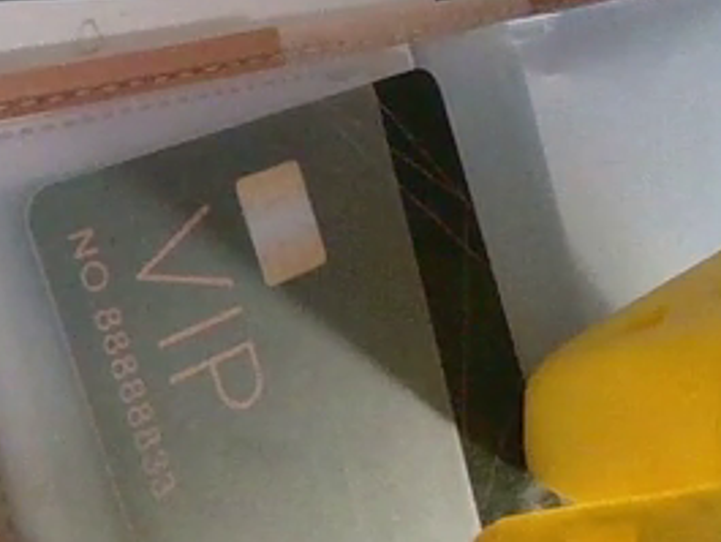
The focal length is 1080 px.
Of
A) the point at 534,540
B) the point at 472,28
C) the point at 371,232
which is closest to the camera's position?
the point at 534,540

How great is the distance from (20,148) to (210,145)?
19mm

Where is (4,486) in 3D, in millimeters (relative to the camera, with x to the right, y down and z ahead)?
(-31, 19, 90)

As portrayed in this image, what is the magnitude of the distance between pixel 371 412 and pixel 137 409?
0.089 feet

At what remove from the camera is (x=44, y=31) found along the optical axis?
10.1 centimetres

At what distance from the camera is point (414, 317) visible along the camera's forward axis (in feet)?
0.390

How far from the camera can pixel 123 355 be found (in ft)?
0.319

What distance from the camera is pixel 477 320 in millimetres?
125

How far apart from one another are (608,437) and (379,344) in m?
0.029

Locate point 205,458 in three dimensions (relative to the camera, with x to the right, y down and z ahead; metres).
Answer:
(-0.015, 0.018, 0.101)

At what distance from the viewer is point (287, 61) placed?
0.385 ft

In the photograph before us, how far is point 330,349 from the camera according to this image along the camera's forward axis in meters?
0.111

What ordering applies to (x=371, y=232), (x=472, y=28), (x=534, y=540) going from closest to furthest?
(x=534, y=540)
(x=371, y=232)
(x=472, y=28)

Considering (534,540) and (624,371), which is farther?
(624,371)

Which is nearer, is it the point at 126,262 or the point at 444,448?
the point at 126,262

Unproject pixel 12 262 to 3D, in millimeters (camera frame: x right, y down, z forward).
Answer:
(-31, -1, 93)

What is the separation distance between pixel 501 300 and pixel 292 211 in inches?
1.22

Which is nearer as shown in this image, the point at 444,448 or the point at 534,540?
the point at 534,540

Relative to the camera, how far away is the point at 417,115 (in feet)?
0.409

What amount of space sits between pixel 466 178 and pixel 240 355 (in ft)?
0.125

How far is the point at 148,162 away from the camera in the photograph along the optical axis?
0.102m

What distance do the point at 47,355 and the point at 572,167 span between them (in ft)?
0.242

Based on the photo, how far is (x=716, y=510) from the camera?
0.088 metres
